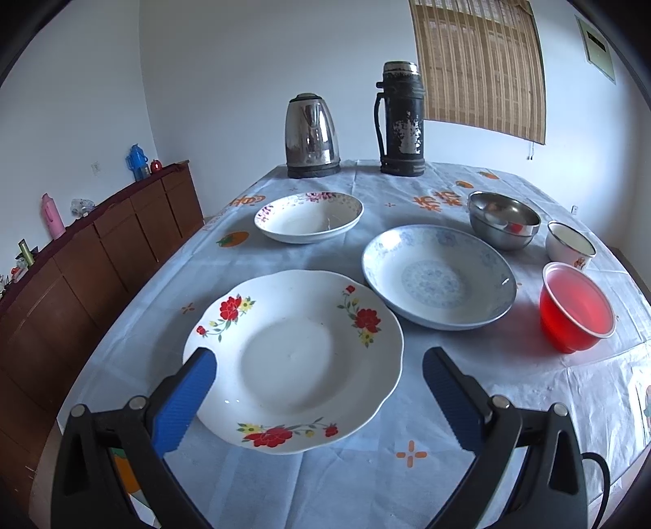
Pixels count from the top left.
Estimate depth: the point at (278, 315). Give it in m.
0.243
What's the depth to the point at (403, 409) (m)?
0.161
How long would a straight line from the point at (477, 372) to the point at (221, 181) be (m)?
2.496
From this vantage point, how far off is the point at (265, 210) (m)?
0.419
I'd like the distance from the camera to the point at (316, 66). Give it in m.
1.376
